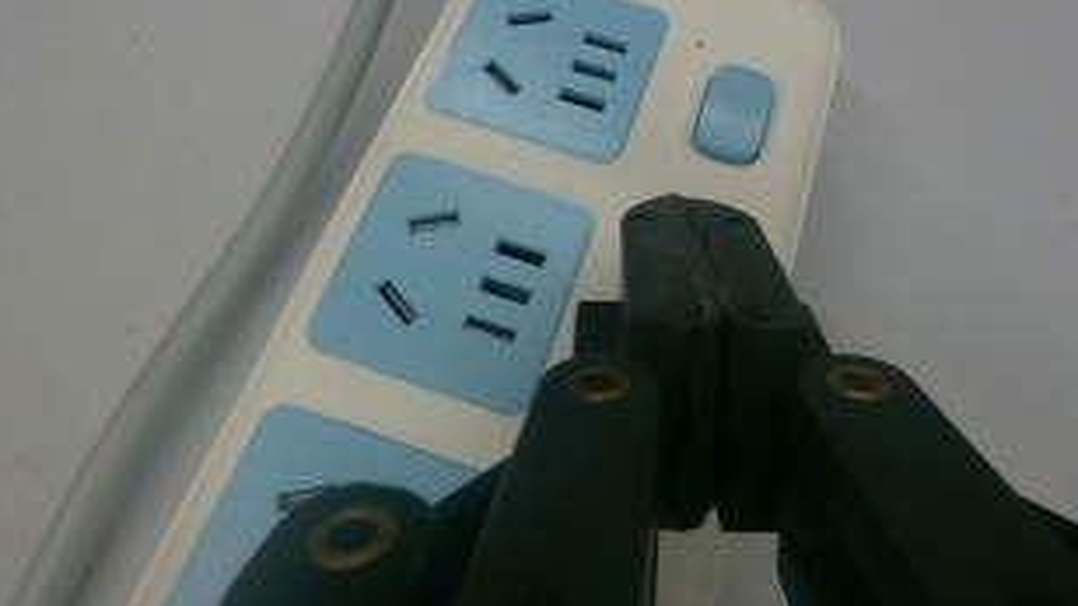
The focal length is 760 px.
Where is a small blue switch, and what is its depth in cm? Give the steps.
Position in the image: (733, 124)
Edges: (704, 106), (768, 125)
Size in pixels = √((768 - 704)² + (125 - 106)²) = 67 px
True size ≈ 1.1 cm
Distance = focal length × true size / size in pixels = 760 × 1.1 / 67 = 12.5 cm
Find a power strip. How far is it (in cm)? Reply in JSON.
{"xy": [624, 71], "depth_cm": 13.1}
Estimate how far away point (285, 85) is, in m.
0.160
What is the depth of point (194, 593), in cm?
9.3
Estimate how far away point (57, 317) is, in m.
0.136
